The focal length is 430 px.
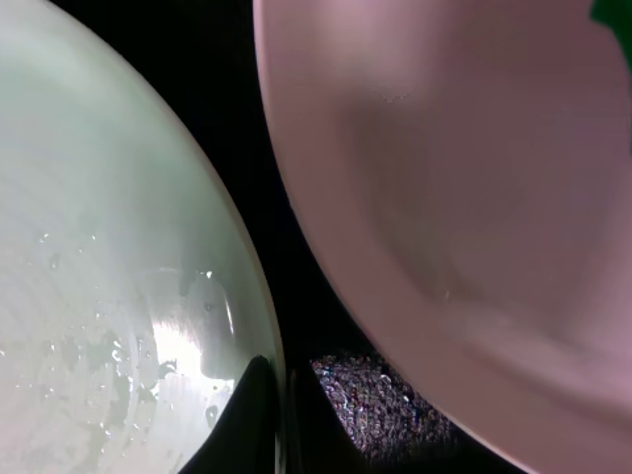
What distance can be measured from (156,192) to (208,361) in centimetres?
4.2

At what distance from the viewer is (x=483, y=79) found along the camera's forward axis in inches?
3.24

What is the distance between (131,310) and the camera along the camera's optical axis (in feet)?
0.360

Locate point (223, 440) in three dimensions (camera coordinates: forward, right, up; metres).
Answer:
(0.059, -0.013, -0.029)

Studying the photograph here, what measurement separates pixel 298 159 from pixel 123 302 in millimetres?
65

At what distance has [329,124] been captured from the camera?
3.13 inches

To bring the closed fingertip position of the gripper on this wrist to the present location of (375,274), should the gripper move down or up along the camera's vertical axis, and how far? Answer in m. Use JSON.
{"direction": "up", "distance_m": 0.027}

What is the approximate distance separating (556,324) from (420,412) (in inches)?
1.40

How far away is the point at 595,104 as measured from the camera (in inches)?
3.26

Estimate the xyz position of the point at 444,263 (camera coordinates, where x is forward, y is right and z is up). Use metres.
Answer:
(0.090, 0.026, -0.005)

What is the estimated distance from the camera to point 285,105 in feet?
0.250

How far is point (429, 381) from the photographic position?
0.294 feet

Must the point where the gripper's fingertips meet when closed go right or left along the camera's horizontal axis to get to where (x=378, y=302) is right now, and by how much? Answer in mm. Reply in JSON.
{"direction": "right", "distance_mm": 22}

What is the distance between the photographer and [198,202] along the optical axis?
0.305 ft

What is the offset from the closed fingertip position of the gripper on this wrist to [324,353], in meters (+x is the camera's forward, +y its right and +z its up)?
(0.007, 0.012, 0.007)

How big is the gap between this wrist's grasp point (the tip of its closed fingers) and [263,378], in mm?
16

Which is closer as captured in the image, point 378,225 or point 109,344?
point 378,225

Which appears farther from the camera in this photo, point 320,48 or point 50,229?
point 50,229

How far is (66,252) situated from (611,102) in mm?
127

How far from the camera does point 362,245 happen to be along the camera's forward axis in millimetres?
85

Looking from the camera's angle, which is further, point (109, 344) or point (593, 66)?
point (109, 344)

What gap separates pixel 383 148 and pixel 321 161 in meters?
0.012

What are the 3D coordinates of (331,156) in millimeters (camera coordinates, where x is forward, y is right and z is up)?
(81, 3, 15)

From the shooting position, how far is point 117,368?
113 mm

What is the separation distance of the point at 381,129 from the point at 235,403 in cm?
5.6
